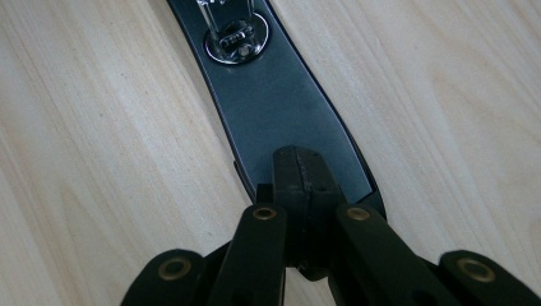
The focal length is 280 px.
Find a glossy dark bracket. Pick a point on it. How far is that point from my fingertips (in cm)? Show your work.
Where the fingertips would meet: pixel (291, 168), depth ≈ 11.2 cm
Glossy dark bracket: pixel (277, 111), depth ≈ 11.4 cm
Ahead = object depth - fingertip depth = 11.4 - 11.2 = 0.2 cm
Right of the fingertips ≈ -0.6 cm
Down from the fingertips ≈ -2.3 cm
Straight-line distance = sqrt(ahead^2 + right^2 + down^2) = sqrt(0.2^2 + (-0.6)^2 + (-2.3)^2) = 2.4 cm
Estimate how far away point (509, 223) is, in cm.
12.5
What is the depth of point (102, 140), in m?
0.130
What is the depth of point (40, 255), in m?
0.127
